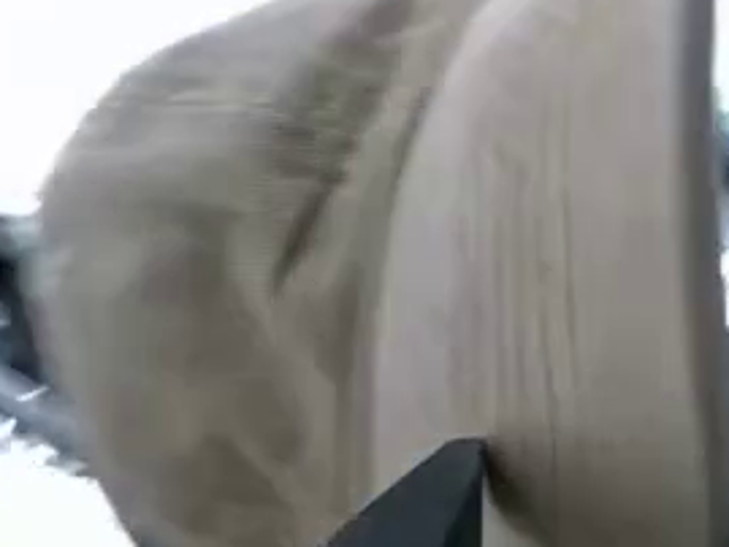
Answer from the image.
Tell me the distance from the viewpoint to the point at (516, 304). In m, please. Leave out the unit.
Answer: 0.098
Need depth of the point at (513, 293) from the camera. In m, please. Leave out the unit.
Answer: 0.098
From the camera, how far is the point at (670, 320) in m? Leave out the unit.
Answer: 0.084
